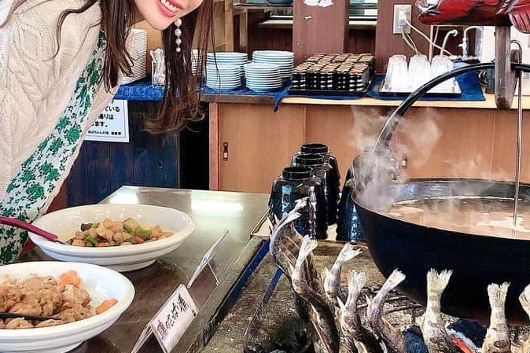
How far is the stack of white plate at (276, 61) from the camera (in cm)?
470.7
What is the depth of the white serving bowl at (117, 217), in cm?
186.8
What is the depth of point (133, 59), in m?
4.789
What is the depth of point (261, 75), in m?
4.586
